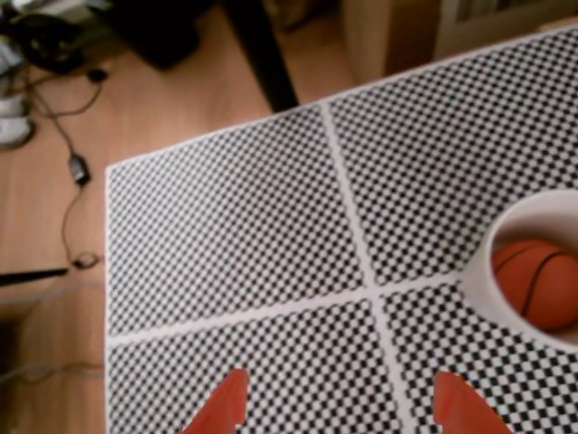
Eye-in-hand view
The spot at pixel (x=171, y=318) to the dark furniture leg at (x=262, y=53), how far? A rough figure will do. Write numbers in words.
twenty-seven centimetres
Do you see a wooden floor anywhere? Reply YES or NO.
YES
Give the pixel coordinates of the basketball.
(x=541, y=283)
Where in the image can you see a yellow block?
not visible
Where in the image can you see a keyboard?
not in this picture
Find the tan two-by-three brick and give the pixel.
not in the image
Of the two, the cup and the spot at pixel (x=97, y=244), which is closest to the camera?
the cup
